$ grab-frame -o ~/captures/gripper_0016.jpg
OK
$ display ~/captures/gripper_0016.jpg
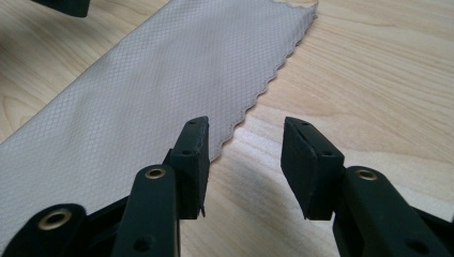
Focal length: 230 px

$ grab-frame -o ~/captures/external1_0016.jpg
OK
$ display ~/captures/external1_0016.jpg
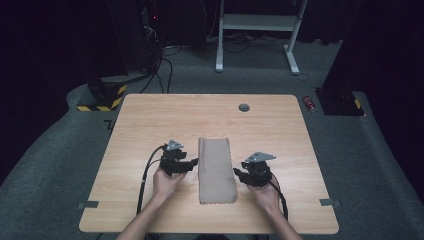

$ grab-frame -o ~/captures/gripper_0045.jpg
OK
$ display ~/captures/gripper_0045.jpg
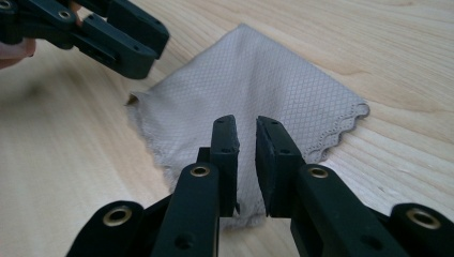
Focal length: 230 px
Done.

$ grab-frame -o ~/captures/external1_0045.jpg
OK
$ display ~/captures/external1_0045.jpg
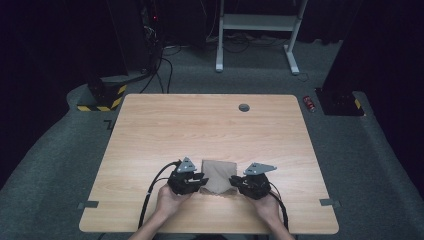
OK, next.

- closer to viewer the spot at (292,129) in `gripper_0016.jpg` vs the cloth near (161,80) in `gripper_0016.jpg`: the spot at (292,129) in `gripper_0016.jpg`
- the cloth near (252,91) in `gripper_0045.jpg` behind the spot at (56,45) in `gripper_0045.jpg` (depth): 44mm
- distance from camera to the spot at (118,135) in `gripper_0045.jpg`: 172mm
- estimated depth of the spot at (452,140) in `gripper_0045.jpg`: 130mm
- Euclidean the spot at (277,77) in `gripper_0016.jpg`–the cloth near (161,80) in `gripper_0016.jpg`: 83mm
